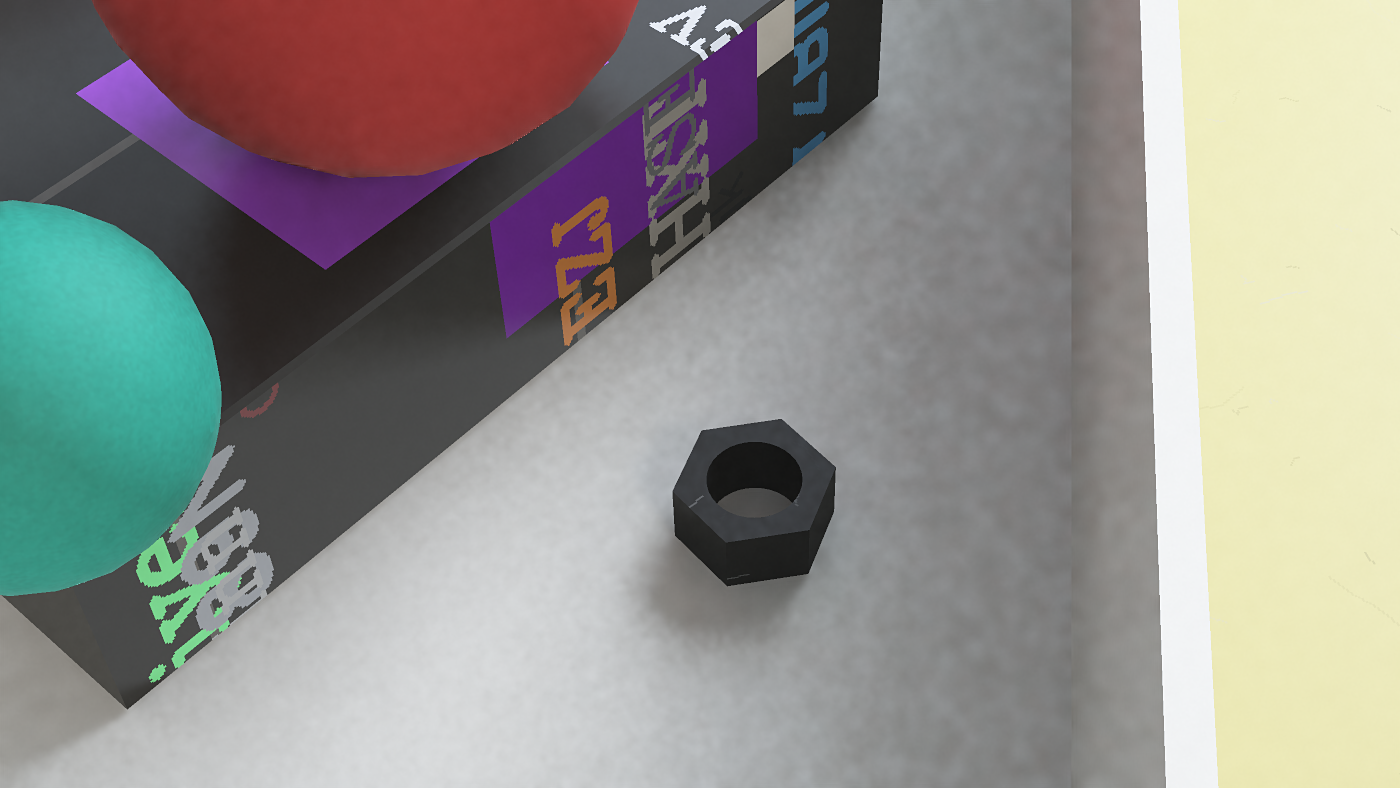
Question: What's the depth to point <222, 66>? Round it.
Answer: I'd say 23 centimeters.

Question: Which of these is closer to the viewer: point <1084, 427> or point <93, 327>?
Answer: Point <93, 327>, I think.

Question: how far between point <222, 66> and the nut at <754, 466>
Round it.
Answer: They're about 9 centimeters apart.

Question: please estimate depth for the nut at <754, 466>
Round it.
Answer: That's 28 centimeters.

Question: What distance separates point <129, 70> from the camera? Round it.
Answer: Close to 29 centimeters.

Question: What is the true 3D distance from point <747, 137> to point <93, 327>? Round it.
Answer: The distance is about 13 centimeters.

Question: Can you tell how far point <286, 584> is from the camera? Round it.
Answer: It's 28 centimeters away.

